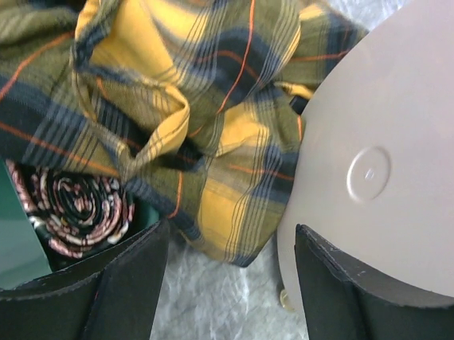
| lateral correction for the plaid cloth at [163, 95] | Left |
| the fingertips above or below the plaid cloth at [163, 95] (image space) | Below |
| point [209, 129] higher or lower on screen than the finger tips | Higher |
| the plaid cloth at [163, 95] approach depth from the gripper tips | 0.060 m |
